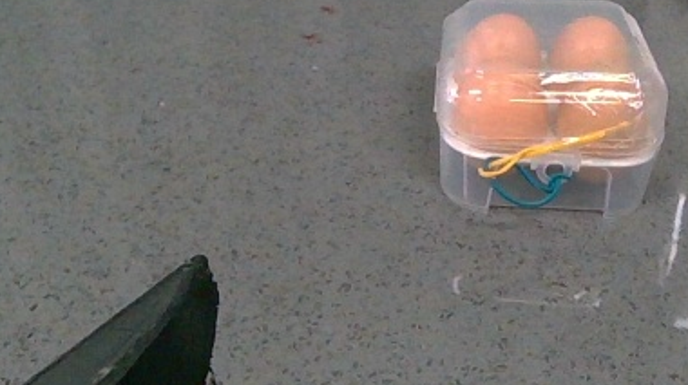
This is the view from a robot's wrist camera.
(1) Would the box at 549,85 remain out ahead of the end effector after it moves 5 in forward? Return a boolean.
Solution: True
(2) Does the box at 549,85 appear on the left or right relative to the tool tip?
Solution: right
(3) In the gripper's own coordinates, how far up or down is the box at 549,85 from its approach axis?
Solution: Down by 2.7 in
